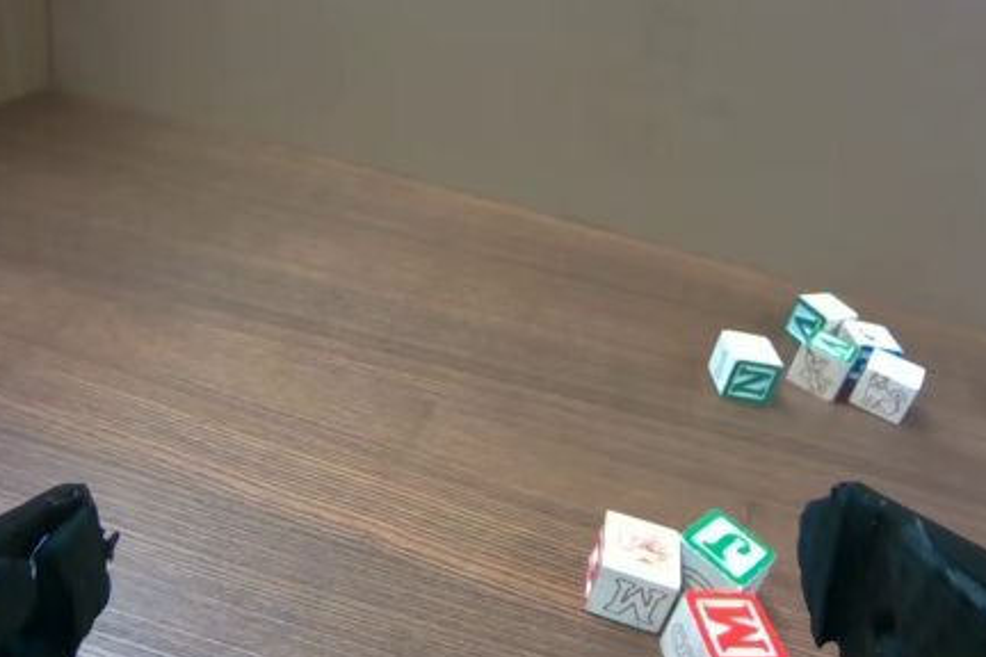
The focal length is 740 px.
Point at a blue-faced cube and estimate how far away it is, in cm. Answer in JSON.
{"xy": [820, 309], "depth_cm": 50.1}
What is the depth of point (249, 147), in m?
0.652
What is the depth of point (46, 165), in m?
0.555
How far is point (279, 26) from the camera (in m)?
0.626
